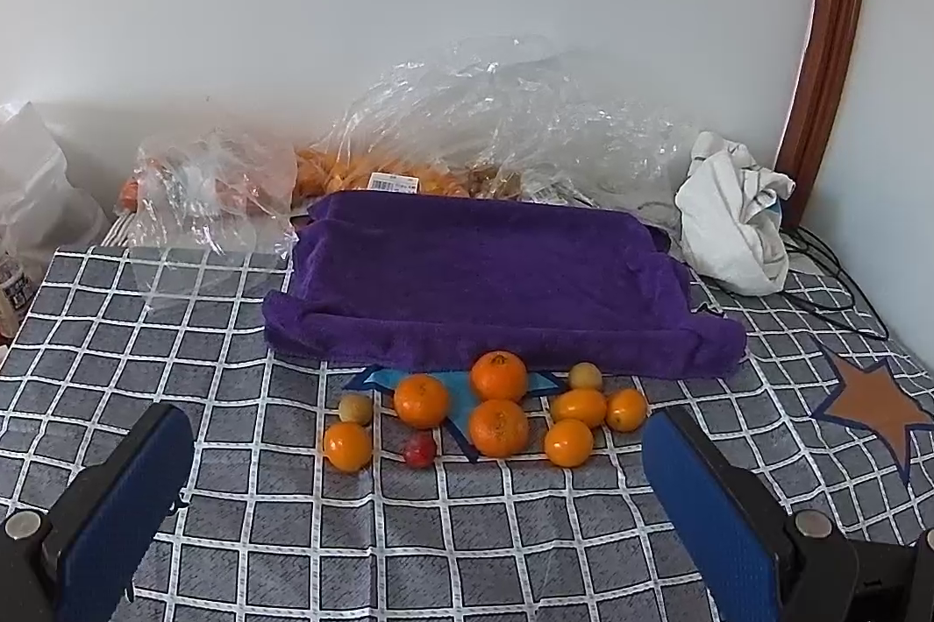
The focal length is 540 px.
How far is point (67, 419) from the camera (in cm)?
32.5
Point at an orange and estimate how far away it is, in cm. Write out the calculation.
Pixel: (497, 427)
Opposite edges: (467, 428), (528, 428)
Size in the image = 528 - 467 = 61 px
Physical size: about 4.1 cm
Depth = focal length * physical size / size in the image = 540 * 4.1 / 61 = 36.3 cm
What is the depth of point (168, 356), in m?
0.401
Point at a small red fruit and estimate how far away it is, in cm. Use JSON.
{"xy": [419, 451], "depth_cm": 33.6}
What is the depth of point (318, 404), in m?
0.382
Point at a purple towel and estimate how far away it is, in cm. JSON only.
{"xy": [400, 281], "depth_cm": 50.2}
